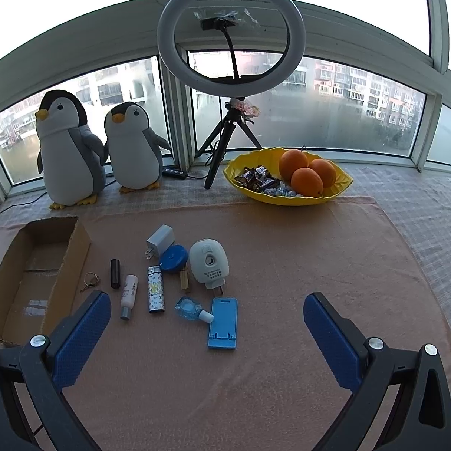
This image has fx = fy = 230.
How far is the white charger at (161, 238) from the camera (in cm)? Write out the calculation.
Real size: about 6.2 cm
Opposite edges: (146, 254), (172, 229)
Size in the image = sqrt((172 - 146)^2 + (254 - 229)^2) = 36 px
Distance from the camera = focal length * real size / size in the image = 230 * 6.2 / 36 = 39.6 cm
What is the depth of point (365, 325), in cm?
26.0
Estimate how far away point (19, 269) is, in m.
0.35
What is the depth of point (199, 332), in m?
0.29
